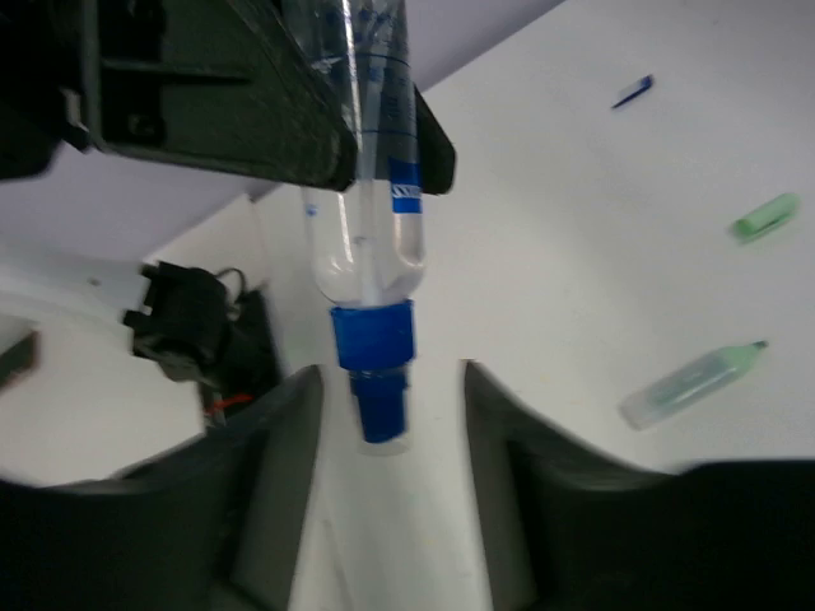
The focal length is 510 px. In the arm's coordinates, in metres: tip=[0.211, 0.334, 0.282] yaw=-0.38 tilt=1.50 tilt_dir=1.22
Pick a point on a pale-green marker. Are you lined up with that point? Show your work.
Pale-green marker: at (720, 368)
Spot straight below the gripper: (392, 374)
Error right in the image ≈ 0.137 m
Error up in the image ≈ 0.094 m
Image right, in the arm's axes = (cos(yaw), sin(yaw)) = (cos(-0.38), sin(-0.38)) = (0.929, -0.371)
Image up, in the arm's axes = (-sin(yaw), cos(yaw)) = (0.371, 0.929)
Move = error right × image right + error up × image up = 0.137 × (0.929, -0.371) + 0.094 × (0.371, 0.929) = (0.162, 0.036) m
Target = tip + move = (0.211, 0.334) + (0.162, 0.036) = (0.373, 0.370) m
Distance to move = √(0.162² + 0.036²) = 0.166 m
Lined up (within 0.02 m)? 0.166 ≥ 0.02, so no
